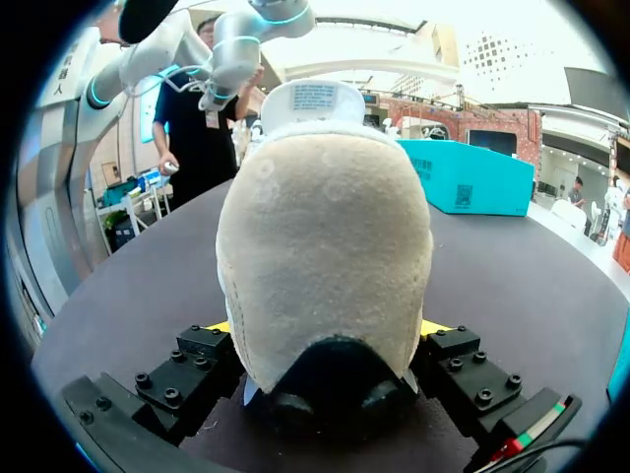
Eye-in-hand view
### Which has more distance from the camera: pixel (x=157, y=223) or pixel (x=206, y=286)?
pixel (x=157, y=223)

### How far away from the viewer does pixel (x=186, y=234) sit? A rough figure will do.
299 mm

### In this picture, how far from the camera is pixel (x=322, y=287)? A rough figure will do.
52 mm

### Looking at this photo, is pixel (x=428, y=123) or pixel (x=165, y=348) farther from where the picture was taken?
pixel (x=428, y=123)

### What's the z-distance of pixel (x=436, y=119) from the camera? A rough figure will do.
5099 mm

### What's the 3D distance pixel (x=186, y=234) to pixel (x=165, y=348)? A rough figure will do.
250 mm

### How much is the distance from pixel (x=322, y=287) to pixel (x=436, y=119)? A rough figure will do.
7225 mm

